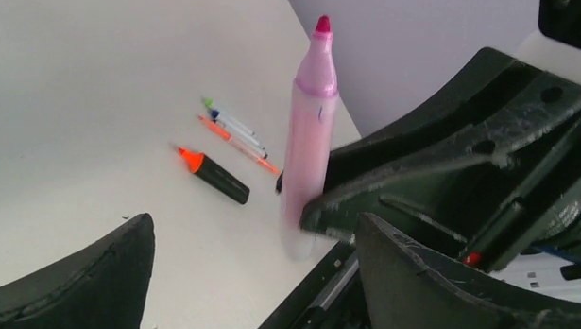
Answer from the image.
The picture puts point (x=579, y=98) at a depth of 16.5 centimetres.
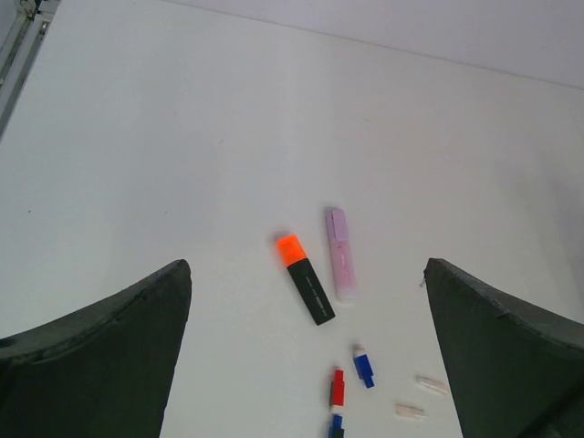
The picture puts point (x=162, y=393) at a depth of 12.1 centimetres.
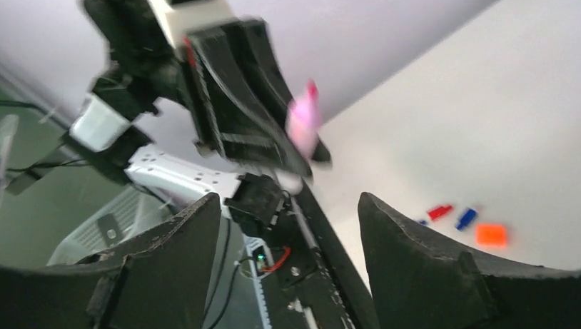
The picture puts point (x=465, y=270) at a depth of 6.1 centimetres.
